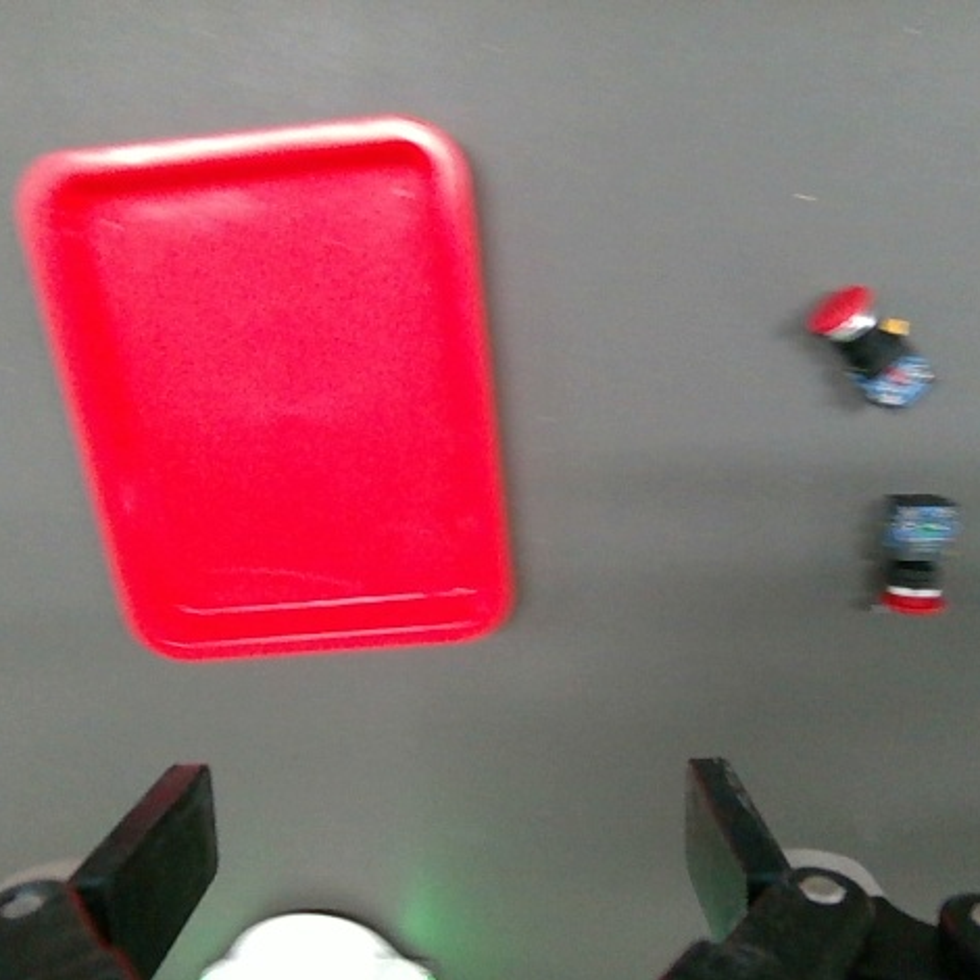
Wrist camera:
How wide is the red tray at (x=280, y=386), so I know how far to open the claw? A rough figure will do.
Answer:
About 27 cm
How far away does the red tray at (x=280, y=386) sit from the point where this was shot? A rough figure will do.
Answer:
About 54 cm
